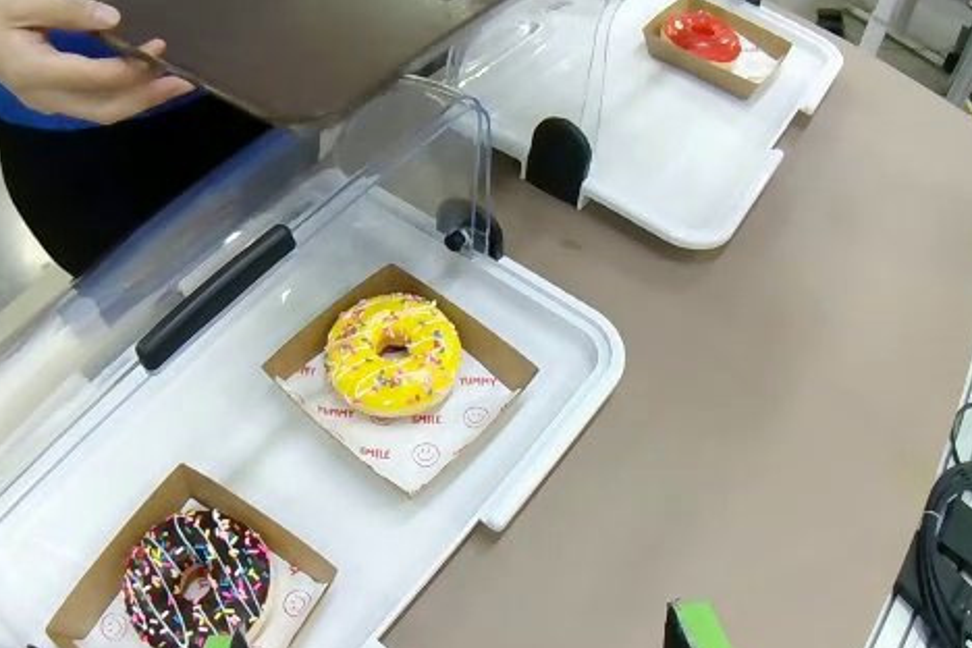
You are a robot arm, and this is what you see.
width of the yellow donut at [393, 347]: 0.090 m
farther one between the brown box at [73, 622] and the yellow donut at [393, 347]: The yellow donut
